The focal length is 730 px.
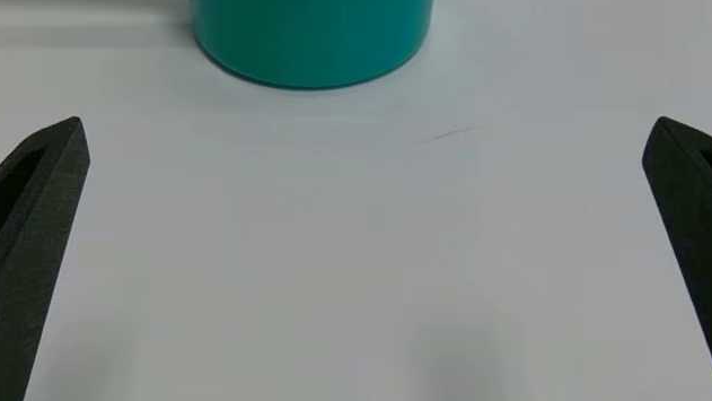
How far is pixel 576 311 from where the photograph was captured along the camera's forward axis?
229 millimetres

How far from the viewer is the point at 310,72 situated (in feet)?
0.956

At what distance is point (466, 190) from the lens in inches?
10.39

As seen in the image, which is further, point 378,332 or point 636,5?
point 636,5

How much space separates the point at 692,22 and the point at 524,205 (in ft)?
0.511

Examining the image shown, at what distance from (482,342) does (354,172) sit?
0.080m

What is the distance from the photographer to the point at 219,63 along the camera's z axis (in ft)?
1.015

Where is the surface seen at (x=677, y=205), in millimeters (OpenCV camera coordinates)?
(52, 1, 124)

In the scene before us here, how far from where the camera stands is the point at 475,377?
0.693 ft

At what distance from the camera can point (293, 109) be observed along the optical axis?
0.292 meters

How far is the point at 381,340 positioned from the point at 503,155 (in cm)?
9.5

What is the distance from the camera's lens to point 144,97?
0.966 ft

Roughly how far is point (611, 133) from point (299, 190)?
124mm

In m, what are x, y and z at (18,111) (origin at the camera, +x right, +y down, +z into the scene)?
(-0.139, -0.037, 0.287)

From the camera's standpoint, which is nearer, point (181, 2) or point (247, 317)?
point (247, 317)

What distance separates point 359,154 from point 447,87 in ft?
0.183

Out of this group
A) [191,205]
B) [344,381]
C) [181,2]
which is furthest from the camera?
[181,2]

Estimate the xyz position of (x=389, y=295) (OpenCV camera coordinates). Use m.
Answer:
(0.010, 0.029, 0.229)

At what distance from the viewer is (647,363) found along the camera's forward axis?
217mm

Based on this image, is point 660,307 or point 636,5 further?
point 636,5

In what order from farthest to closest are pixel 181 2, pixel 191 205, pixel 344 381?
pixel 181 2, pixel 191 205, pixel 344 381

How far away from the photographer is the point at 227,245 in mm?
241

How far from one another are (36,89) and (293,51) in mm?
112
